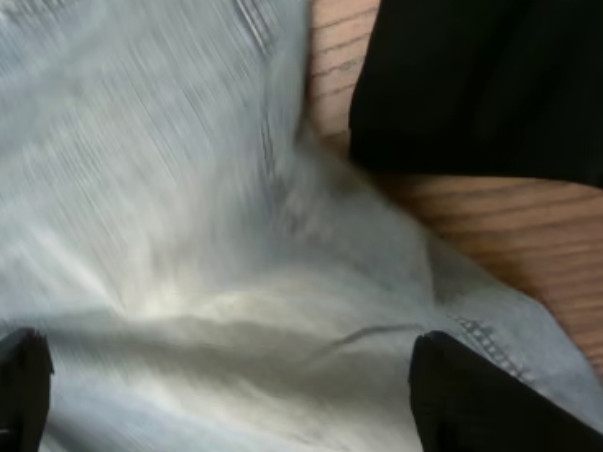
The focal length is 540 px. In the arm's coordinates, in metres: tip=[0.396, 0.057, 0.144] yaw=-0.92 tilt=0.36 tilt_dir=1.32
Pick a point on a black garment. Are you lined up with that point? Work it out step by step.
Black garment: pixel (505, 91)
Spot straight below the gripper: (305, 193)
Offset right in the picture ≈ 0.076 m
Offset up in the picture ≈ 0.047 m
Picture right, in the arm's axes = (cos(yaw), sin(yaw)) = (cos(-0.92), sin(-0.92)) = (0.606, -0.796)
Picture up, in the arm's axes = (-sin(yaw), cos(yaw)) = (0.796, 0.606)
Move = offset right * picture right + offset up * picture up = 0.076 * (0.606, -0.796) + 0.047 * (0.796, 0.606) = (0.083, -0.032) m
New position = tip + move = (0.396, 0.057) + (0.083, -0.032) = (0.479, 0.025) m
Distance to move = sqrt(0.083^2 + (-0.032)^2) = 0.089 m
Lined up (within 0.02 m)? 0.089 >= 0.02, so no
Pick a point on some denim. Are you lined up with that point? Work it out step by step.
Denim: pixel (122, 209)
Spot straight below the gripper: (305, 193)
Offset right in the picture ≈ -0.090 m
Offset up in the picture ≈ -0.014 m
Picture right, in the arm's axes = (cos(yaw), sin(yaw)) = (cos(-0.92), sin(-0.92)) = (0.606, -0.796)
Picture up, in the arm's axes = (-sin(yaw), cos(yaw)) = (0.796, 0.606)
Move = offset right * picture right + offset up * picture up = -0.090 * (0.606, -0.796) + (-0.014) * (0.796, 0.606) = (-0.066, 0.063) m
New position = tip + move = (0.396, 0.057) + (-0.066, 0.063) = (0.330, 0.120) m
Distance to move = sqrt((-0.066)^2 + 0.063^2) = 0.091 m
Lined up (within 0.02 m)? 0.091 >= 0.02, so no
